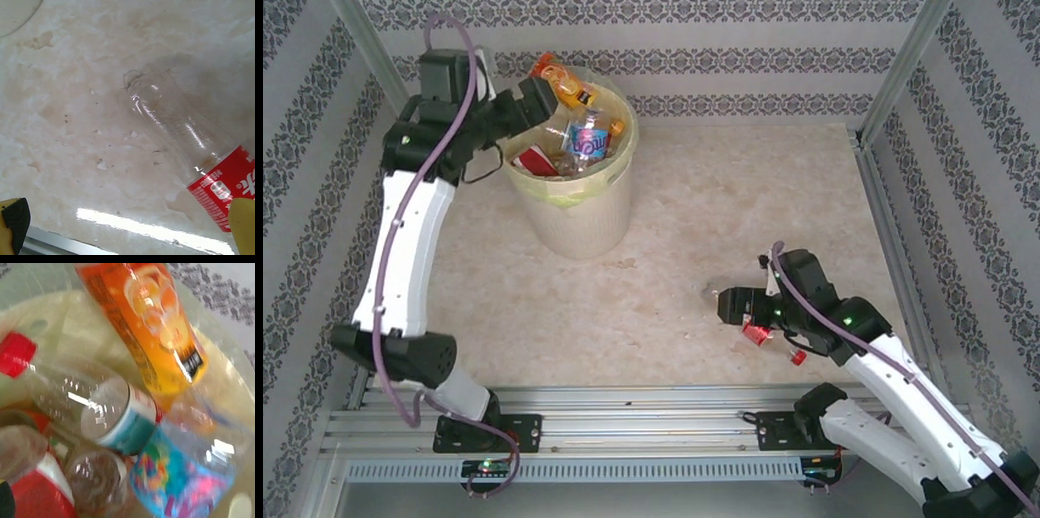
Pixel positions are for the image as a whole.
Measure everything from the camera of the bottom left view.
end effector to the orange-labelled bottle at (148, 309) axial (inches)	6
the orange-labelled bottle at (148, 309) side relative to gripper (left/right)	left
